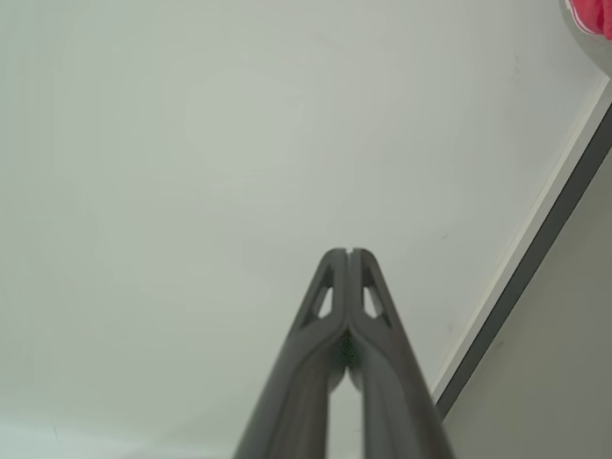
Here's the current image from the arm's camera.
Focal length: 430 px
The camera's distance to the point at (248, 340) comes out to 0.852 meters.
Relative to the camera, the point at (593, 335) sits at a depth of 0.600 meters.
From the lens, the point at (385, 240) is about 0.728 meters away.
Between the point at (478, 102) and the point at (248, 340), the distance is 0.596 meters.
